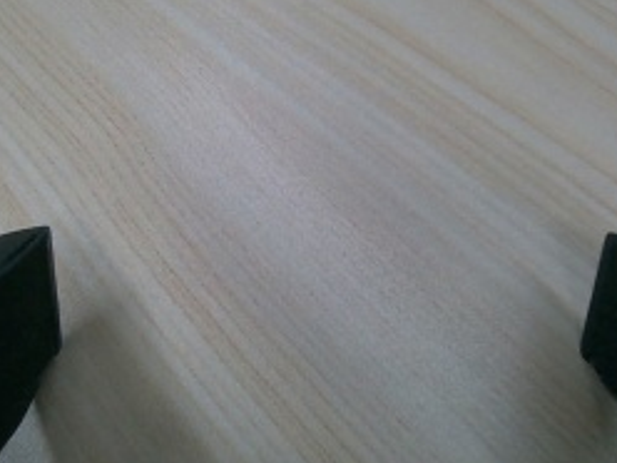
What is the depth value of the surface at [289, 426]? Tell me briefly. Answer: Somewhere near 3.6 in.
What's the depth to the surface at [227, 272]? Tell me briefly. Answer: The depth is 4.0 in.
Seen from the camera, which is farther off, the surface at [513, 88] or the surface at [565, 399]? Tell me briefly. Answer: The surface at [513, 88] is more distant.
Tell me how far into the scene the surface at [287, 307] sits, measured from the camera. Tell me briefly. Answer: I'd say 4.0 in.
